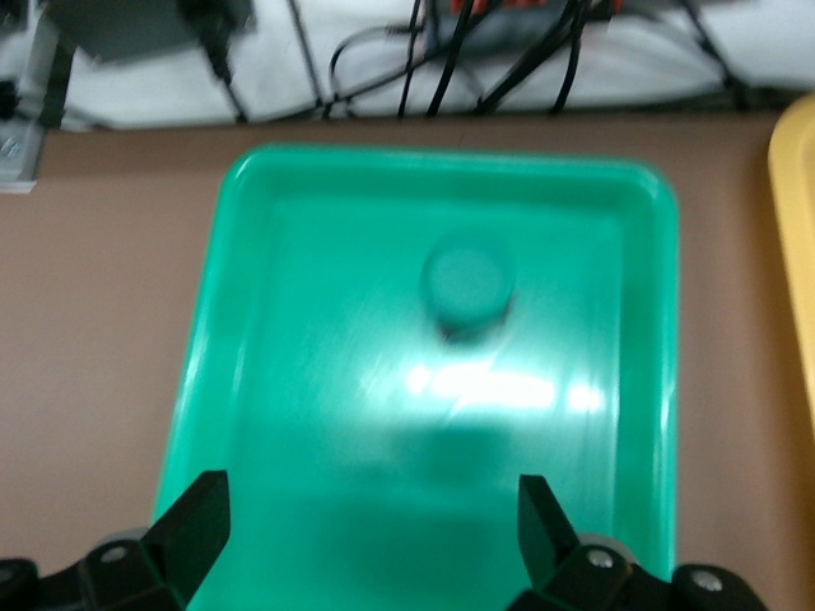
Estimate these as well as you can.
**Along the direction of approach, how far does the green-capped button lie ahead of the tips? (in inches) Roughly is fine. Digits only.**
2

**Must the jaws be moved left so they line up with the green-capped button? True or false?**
False.

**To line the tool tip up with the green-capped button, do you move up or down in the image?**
up

